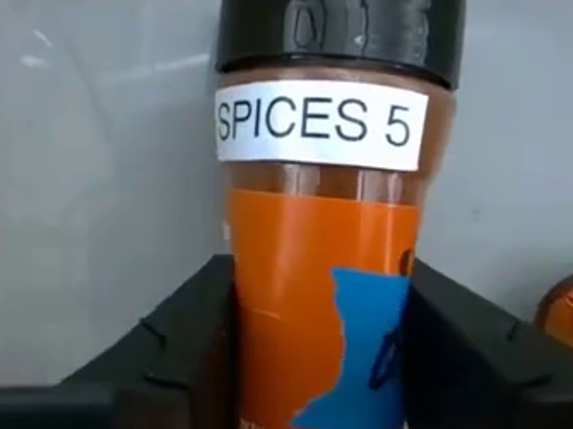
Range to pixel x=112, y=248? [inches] 4.8 in
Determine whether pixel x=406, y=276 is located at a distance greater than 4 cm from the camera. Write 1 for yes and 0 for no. 1
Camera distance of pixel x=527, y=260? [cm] 13.8 cm
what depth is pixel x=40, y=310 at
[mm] 120 mm
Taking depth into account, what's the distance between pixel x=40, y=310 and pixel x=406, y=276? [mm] 81 mm
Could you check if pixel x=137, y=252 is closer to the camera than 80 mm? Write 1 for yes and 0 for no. 0
